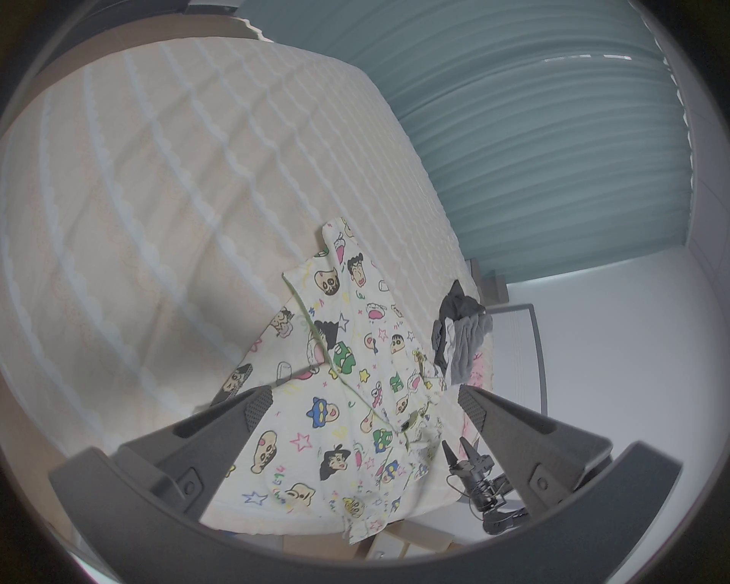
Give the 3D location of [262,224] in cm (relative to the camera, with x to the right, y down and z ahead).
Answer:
(-13.2, -8.9, 23.0)

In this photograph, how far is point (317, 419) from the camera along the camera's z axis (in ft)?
0.765

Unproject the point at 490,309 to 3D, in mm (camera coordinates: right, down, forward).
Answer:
(1152, 150, 1619)

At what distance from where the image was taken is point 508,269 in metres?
1.617

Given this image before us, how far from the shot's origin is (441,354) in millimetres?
585

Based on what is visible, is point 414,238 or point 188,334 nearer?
point 188,334

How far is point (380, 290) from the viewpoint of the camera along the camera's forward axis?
0.401 m

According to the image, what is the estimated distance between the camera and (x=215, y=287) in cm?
17.7

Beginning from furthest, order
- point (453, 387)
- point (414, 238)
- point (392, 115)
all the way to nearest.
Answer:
1. point (392, 115)
2. point (453, 387)
3. point (414, 238)

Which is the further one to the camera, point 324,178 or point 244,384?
point 324,178

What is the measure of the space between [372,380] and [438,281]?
53.0cm

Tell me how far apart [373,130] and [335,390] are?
77.2cm

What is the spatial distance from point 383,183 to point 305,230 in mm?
361

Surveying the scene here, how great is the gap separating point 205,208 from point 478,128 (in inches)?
57.41

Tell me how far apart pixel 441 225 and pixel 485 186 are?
24.37 inches

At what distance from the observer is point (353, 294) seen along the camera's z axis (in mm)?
342

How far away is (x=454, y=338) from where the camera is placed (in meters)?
0.662

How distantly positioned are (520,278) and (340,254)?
2056 millimetres

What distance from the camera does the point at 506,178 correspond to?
104.8 cm

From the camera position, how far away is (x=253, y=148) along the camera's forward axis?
0.736 ft

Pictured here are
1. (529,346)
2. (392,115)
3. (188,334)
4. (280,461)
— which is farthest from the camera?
(529,346)

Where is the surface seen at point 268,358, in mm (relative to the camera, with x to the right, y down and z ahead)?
(-111, 76, 207)
